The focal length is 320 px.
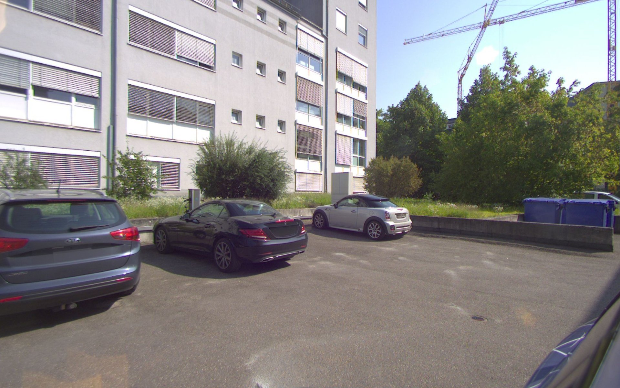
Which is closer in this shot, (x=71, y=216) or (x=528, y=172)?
(x=71, y=216)

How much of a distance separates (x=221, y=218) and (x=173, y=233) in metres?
1.46

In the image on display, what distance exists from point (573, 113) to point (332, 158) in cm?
1385

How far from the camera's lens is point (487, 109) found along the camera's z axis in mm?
19674

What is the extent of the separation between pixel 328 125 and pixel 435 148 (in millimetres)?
17339

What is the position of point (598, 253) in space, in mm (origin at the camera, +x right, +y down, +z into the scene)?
(6940, 1443, 7595)

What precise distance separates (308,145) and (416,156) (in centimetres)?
1741

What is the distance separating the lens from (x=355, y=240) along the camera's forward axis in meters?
9.70

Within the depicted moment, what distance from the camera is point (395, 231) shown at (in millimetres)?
9986

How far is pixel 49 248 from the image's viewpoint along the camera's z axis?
3455 millimetres

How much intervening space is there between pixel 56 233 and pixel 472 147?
19.5 m

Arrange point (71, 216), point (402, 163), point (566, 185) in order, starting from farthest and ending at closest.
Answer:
point (402, 163) > point (566, 185) > point (71, 216)

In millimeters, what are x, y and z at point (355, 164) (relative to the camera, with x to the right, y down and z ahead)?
(4021, -2053, 26257)

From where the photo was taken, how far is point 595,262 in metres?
6.87

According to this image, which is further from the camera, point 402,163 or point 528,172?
point 402,163

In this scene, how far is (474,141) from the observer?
18234mm

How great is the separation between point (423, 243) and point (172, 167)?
11678mm

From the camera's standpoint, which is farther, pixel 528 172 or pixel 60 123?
pixel 528 172

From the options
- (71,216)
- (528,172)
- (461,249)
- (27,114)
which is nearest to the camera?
(71,216)

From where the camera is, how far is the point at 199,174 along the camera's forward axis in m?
11.7

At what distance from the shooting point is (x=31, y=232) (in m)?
3.35

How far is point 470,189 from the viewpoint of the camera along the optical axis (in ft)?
60.1

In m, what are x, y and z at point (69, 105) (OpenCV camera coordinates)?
(-8.99, -3.11, 12.20)
